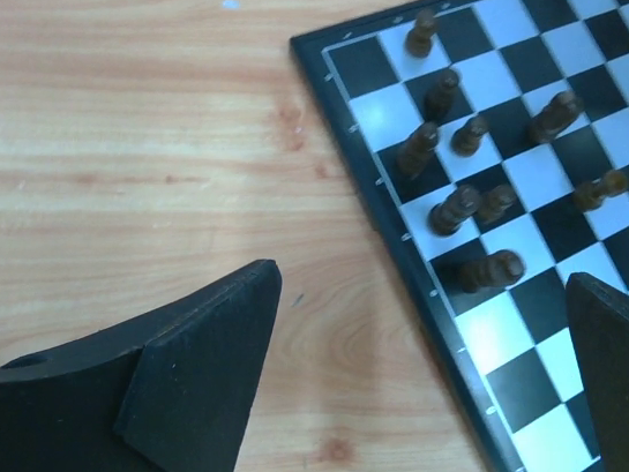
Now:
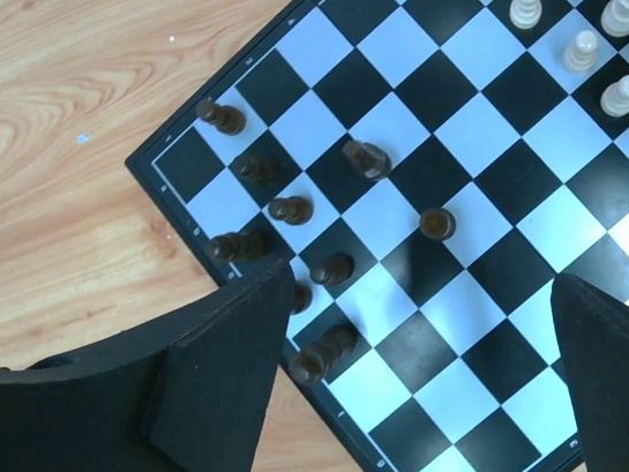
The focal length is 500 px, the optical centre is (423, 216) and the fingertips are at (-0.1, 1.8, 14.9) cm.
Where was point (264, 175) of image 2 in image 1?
[444, 102]
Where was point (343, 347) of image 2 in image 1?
[478, 283]
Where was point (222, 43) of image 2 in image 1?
out of view
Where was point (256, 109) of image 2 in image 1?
[444, 45]
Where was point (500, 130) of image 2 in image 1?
out of view
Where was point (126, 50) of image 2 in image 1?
out of view
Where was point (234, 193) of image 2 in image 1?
[402, 108]
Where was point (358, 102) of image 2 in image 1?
[535, 75]
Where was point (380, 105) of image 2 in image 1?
[552, 85]
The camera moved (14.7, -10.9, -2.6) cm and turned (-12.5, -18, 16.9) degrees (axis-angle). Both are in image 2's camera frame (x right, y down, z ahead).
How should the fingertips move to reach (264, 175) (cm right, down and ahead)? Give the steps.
Match in image 1: (444, 102)
Lens distortion: small
With the camera's turn undone = (444, 102) rotated by (12.5, 18, -16.9) degrees = (558, -57)
Shift in x = 558 - 264 = 294 px
Pixels from centre = 558 - 423 = 135 px
Depth = (focal length * move right - pixels from centre * move ahead) / shift = (500 * 14.7 - 135 * (-2.6)) / 294 = (7350 - (-351)) / 294 = 7701 / 294 = 26.2 cm
Right of the camera = (x - centre x) * depth / focal length = (264 - 423) * 26.2 / 500 = -8.3 cm
Down from the camera = (y - centre y) * depth / focal length = (175 - 216) * 26.2 / 500 = -2.1 cm
Offset = (right, down, depth) - fingertips = (-8.3, -2.1, 26.2) - (-0.1, 1.8, 14.9) = (-8.2, -3.9, 11.3) cm
Would the fingertips close on that exact spot? no
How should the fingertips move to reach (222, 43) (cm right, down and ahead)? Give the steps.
Match in image 1: out of view, so can't triangulate
Depth: about 29.3 cm
Right of the camera = (x - centre x) * depth / focal length = (222 - 423) * 29.3 / 500 = -11.8 cm
Down from the camera = (y - centre y) * depth / focal length = (43 - 216) * 29.3 / 500 = -10.1 cm
Offset = (right, down, depth) - fingertips = (-11.8, -10.1, 29.3) - (-0.1, 1.8, 14.9) = (-11.7, -11.9, 14.4) cm
Would the fingertips close on that exact spot? no
